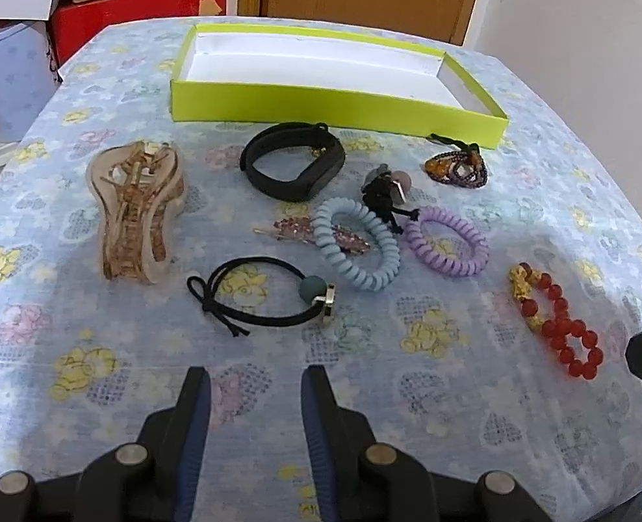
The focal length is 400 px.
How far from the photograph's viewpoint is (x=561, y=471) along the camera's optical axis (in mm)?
150

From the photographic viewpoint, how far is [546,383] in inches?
7.20

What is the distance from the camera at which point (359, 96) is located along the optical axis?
0.28 meters

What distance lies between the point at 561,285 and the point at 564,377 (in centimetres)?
7.1

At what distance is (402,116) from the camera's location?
297 mm

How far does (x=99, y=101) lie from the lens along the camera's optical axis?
28.1cm

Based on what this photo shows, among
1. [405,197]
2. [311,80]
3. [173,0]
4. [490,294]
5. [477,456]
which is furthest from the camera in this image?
[173,0]

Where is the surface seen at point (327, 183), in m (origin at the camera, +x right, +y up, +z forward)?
(0.005, 0.049, 0.249)

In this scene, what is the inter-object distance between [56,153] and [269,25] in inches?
9.89

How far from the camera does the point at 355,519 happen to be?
6.4 cm

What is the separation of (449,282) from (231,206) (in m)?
0.13

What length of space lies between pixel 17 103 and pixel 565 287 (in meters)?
0.90

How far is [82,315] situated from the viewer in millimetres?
159

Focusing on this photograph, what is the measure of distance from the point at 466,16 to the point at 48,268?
1.63m

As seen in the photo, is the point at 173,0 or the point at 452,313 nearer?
the point at 452,313

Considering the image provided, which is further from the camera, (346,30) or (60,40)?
(60,40)

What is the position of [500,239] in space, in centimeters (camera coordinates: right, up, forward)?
(12.1, 1.5, 24.9)

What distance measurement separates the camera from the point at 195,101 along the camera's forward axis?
263mm

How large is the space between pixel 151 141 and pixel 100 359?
0.17 meters

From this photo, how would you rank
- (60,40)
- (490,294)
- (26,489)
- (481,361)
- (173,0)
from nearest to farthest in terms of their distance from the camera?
(26,489), (481,361), (490,294), (60,40), (173,0)

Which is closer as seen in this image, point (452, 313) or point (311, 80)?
point (452, 313)

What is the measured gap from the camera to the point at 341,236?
8.44 inches

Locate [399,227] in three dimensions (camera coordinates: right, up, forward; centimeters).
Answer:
(4.5, 1.9, 22.4)
